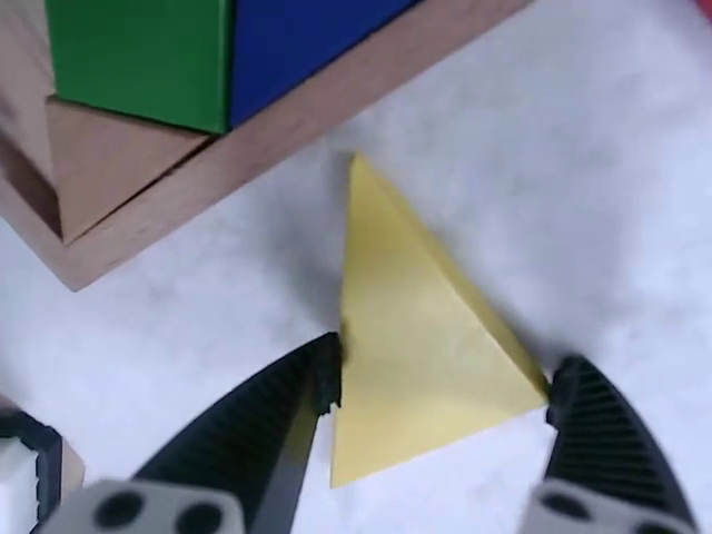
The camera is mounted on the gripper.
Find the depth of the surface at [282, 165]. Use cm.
Roughly 10.2 cm from the viewpoint.
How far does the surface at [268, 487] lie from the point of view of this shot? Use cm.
It's 8.2 cm away.
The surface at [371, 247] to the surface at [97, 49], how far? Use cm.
approx 6.3 cm
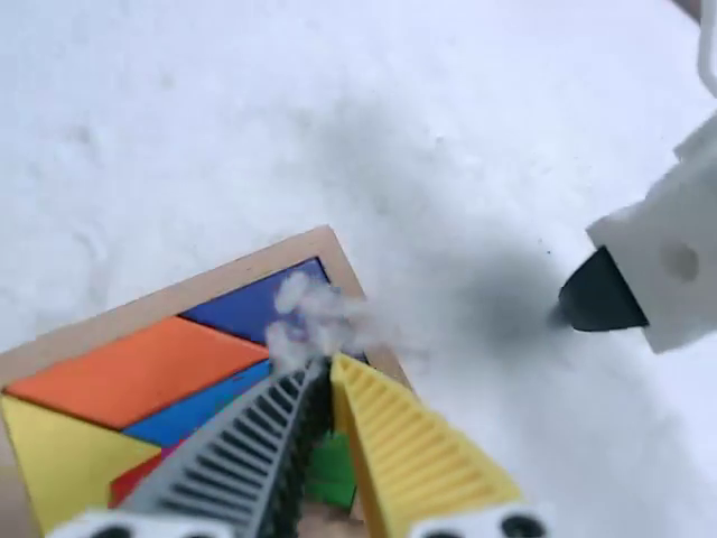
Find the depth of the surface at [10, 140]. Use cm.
Roughly 17.9 cm from the viewpoint.
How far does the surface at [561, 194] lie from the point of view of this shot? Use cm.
It's 21.8 cm away.
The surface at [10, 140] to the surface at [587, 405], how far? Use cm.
approx 22.8 cm
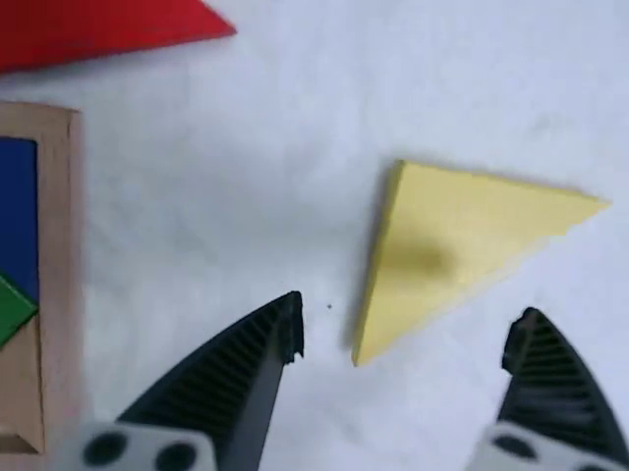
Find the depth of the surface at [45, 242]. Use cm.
Roughly 13.4 cm from the viewpoint.
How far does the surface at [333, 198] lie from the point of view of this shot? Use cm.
It's 14.5 cm away.
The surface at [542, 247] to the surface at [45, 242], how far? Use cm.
approx 16.0 cm
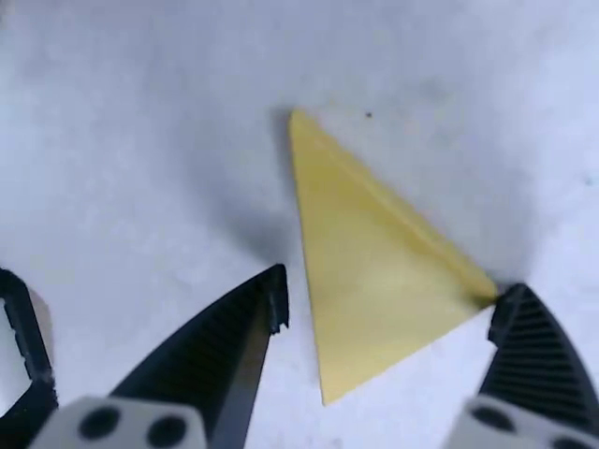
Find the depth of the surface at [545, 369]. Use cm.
Roughly 8.8 cm from the viewpoint.
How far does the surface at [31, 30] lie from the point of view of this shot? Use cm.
It's 10.8 cm away.
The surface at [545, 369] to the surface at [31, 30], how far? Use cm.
approx 14.6 cm
